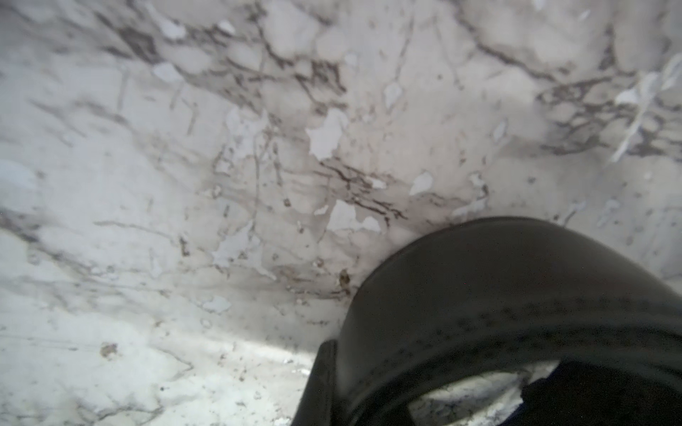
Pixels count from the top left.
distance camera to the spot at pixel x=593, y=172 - 77mm
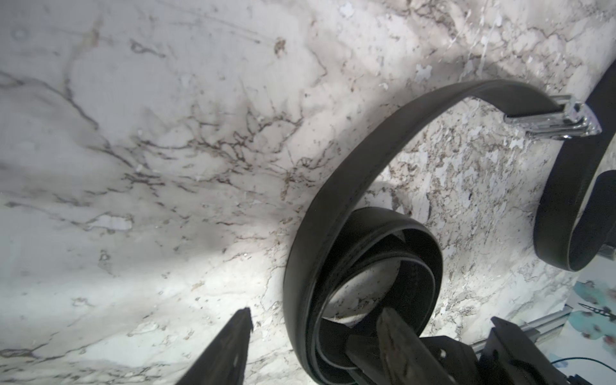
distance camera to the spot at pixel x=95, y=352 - 108mm
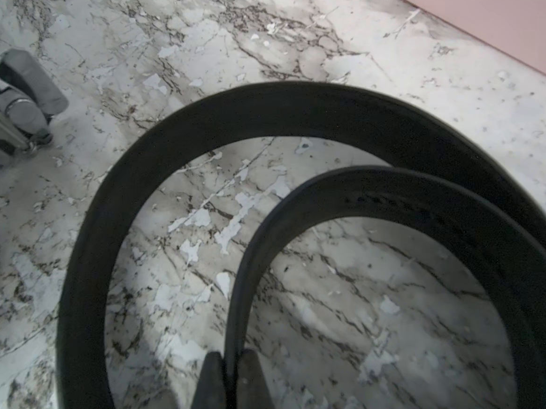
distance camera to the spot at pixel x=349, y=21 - 197mm
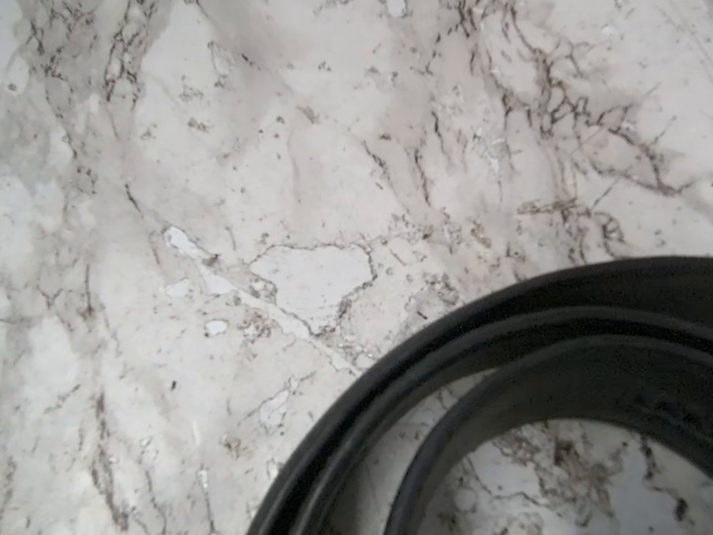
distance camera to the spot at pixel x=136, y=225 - 160mm
